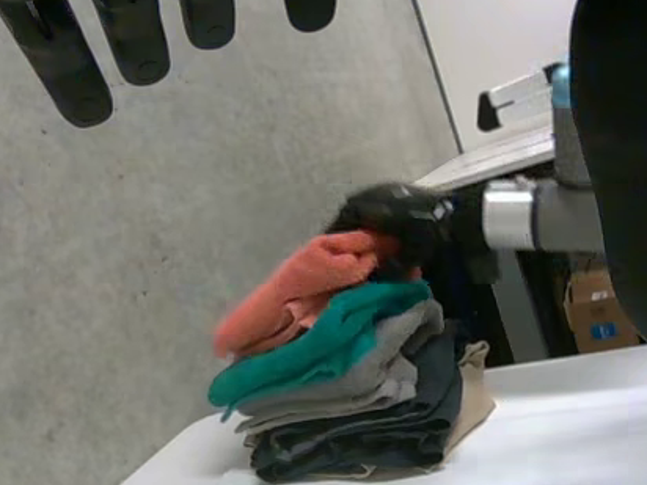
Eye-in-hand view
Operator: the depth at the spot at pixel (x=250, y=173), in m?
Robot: roughly 1.240 meters
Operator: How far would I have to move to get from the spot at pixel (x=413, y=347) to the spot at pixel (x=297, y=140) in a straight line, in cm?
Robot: roughly 90.1 centimeters
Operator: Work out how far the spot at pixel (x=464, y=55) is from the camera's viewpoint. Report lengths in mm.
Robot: roughly 2589 millimeters
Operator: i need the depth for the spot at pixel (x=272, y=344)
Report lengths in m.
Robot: roughly 0.614 meters
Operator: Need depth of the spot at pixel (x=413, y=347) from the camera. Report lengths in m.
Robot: roughly 0.630 meters
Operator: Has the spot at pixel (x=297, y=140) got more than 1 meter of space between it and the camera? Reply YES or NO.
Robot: YES
